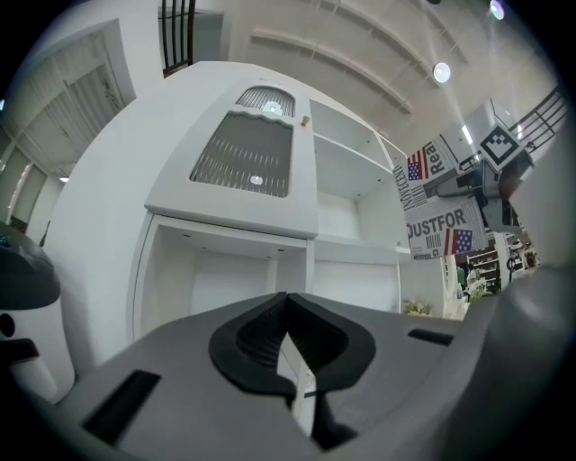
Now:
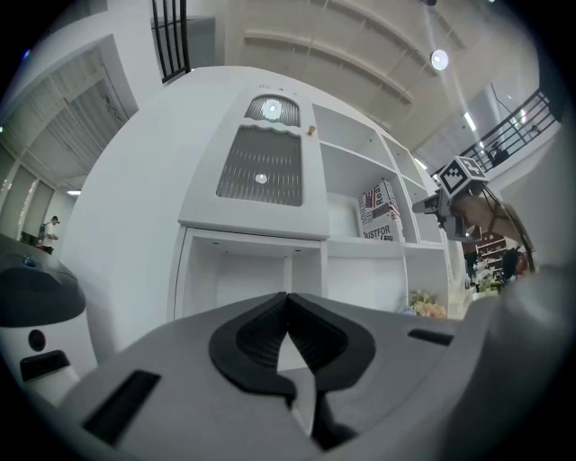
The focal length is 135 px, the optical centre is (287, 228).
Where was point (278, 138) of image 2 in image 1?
[268, 126]
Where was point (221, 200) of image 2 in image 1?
[195, 185]
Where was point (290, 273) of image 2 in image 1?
[274, 276]
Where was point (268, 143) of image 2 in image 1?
[257, 131]
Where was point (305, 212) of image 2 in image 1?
[291, 204]
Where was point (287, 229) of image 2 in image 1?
[268, 222]
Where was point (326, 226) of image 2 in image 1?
[314, 223]
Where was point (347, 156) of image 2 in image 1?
[343, 153]
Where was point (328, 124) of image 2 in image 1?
[324, 121]
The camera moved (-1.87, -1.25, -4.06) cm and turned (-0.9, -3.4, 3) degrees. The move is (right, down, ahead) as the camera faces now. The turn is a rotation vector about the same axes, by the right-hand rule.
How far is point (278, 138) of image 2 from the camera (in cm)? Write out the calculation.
In image 1: (268, 126)
Lens distortion: too large to triangulate
Estimated depth ≈ 34.6 cm
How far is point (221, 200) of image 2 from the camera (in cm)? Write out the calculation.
In image 1: (195, 185)
Lens distortion: too large to triangulate
Estimated depth ≈ 24.7 cm
